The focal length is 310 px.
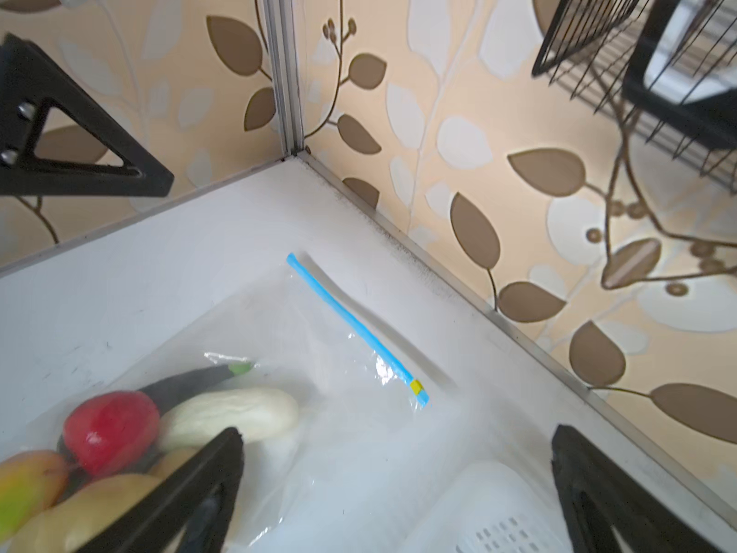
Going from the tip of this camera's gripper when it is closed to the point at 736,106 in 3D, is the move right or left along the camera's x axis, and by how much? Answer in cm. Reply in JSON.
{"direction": "right", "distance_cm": 14.1}

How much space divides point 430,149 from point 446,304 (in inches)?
8.34

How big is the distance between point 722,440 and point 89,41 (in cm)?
86.4

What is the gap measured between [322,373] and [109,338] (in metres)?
0.251

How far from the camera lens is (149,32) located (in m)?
0.436

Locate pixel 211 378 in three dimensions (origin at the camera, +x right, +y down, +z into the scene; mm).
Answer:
(-178, 110, 380)

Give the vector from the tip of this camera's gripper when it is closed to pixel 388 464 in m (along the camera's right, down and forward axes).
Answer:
(0.016, 0.142, 0.244)

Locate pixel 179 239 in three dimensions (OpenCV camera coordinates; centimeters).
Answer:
(-27.7, -5.2, 49.1)

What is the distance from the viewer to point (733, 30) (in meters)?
0.104

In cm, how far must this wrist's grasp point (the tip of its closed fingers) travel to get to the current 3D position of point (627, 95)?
17.8

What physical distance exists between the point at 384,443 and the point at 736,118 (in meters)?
0.360

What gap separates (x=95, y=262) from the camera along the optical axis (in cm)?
45.8

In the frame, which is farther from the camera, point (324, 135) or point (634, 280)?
point (324, 135)

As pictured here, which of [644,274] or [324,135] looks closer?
[644,274]

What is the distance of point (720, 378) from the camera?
28.9cm

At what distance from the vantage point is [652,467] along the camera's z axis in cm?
34.9

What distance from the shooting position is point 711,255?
249 millimetres

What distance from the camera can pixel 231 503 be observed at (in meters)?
0.095

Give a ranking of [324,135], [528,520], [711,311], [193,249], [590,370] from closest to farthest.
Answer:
[528,520]
[711,311]
[590,370]
[193,249]
[324,135]

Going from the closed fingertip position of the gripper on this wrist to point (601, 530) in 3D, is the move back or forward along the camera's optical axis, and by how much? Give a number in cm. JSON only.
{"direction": "back", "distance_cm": 2.1}

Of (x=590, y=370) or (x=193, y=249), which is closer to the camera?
(x=590, y=370)

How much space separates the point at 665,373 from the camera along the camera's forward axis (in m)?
0.329

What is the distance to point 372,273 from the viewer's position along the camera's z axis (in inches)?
19.01

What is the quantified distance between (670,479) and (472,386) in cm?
25.1

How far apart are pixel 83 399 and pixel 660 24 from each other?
532 millimetres

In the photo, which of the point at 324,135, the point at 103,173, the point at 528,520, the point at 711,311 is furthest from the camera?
the point at 324,135

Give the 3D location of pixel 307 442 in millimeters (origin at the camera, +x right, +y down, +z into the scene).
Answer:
(-64, 168, 347)
